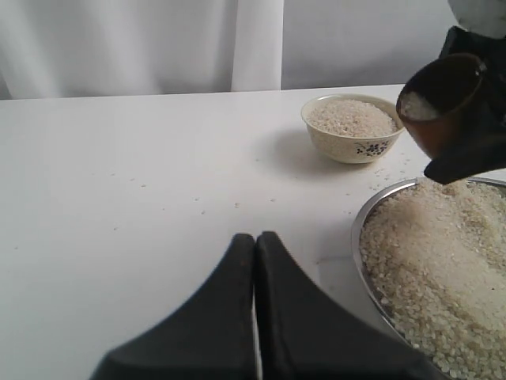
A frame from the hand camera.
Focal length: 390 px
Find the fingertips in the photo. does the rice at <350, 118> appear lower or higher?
higher
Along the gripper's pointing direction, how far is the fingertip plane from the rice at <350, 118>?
37.6cm
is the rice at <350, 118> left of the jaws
no
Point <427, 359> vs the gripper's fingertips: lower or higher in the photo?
lower
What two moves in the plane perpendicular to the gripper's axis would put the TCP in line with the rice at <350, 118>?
right: 12.1cm, down: 3.5cm
